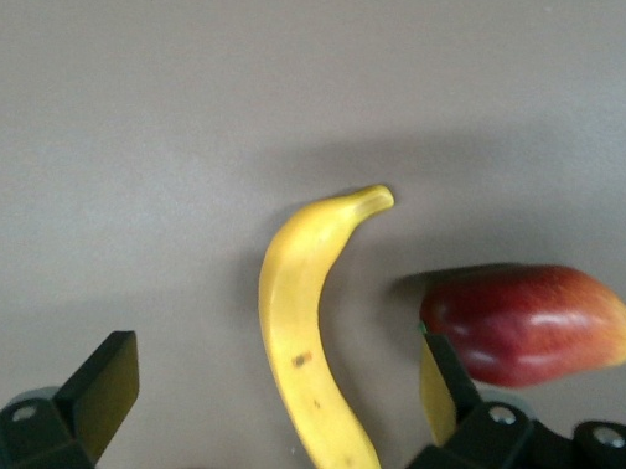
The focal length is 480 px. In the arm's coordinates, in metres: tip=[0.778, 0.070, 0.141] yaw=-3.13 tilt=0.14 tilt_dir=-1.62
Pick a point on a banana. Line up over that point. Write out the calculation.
Banana: pixel (311, 340)
Where the gripper would land: (289, 297)
Gap right in the picture: about 0.012 m
Gap up in the picture: about -0.025 m
Picture right, in the arm's axes = (cos(yaw), sin(yaw)) = (cos(-3.13), sin(-3.13)) = (-1.000, -0.012)
Picture up, in the arm's axes = (-sin(yaw), cos(yaw)) = (0.012, -1.000)
Move = gap right * picture right + gap up * picture up = 0.012 * (-1.000, -0.012) + (-0.025) * (0.012, -1.000) = (-0.012, 0.025) m
Goal = tip + move = (0.778, 0.070) + (-0.012, 0.025) = (0.766, 0.095) m
Length of the move = sqrt((-0.012)^2 + 0.025^2) = 0.028 m
Lined up already (within 0.02 m)? 0.028 >= 0.02, so no
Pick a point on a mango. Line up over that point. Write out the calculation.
Mango: pixel (529, 321)
Where the gripper would land: (289, 297)
Gap right in the picture: about 0.127 m
Gap up in the picture: about -0.012 m
Picture right, in the arm's axes = (cos(yaw), sin(yaw)) = (cos(-3.13), sin(-3.13)) = (-1.000, -0.012)
Picture up, in the arm's axes = (-sin(yaw), cos(yaw)) = (0.012, -1.000)
Move = gap right * picture right + gap up * picture up = 0.127 * (-1.000, -0.012) + (-0.012) * (0.012, -1.000) = (-0.127, 0.010) m
Goal = tip + move = (0.778, 0.070) + (-0.127, 0.010) = (0.651, 0.080) m
Length of the move = sqrt((-0.127)^2 + 0.010^2) = 0.127 m
Lined up already (within 0.02 m)? 0.127 >= 0.02, so no
